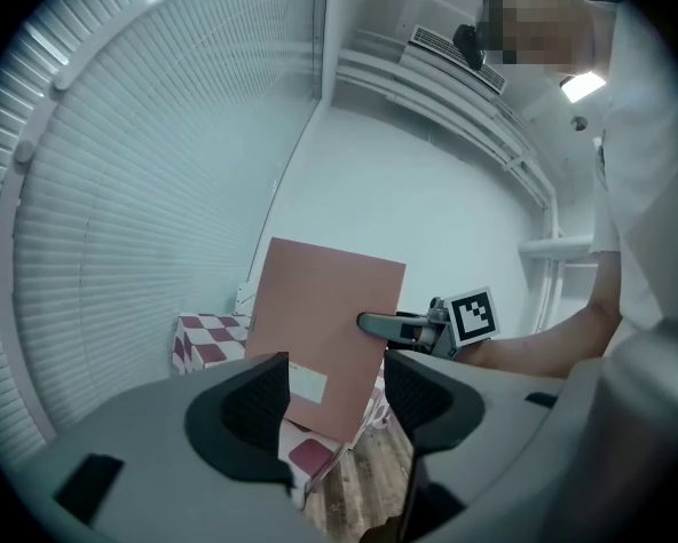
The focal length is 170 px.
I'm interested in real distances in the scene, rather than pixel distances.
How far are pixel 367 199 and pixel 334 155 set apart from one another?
0.484 metres

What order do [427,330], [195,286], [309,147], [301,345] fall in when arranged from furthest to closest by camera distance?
[309,147], [195,286], [301,345], [427,330]

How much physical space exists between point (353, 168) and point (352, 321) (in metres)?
1.417

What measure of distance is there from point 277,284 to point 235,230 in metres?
0.647

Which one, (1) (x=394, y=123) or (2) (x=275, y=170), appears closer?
(2) (x=275, y=170)

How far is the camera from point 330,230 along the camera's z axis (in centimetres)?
129.1

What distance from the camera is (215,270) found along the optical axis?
26.54 inches

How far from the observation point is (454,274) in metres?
1.407

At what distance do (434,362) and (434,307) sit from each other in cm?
19.8

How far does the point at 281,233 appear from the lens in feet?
4.088

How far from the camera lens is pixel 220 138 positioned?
407 mm

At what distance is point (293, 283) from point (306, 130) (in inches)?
52.90

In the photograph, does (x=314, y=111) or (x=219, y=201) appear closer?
(x=219, y=201)

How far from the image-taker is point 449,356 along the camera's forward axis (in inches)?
7.12

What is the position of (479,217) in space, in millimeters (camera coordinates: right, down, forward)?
(1448, -559, 1451)

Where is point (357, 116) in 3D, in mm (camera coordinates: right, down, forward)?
(182, -1501, 1325)

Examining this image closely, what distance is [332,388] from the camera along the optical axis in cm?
24.5

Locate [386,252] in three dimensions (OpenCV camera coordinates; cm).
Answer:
(37.7, -15.0, 133.8)

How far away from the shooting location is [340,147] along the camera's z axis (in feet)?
4.277

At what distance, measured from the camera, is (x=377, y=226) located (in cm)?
133.0

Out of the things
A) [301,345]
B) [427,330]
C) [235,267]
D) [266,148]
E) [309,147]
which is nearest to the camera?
[427,330]

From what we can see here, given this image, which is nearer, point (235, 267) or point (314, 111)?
point (235, 267)

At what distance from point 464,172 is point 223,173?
2.099 m
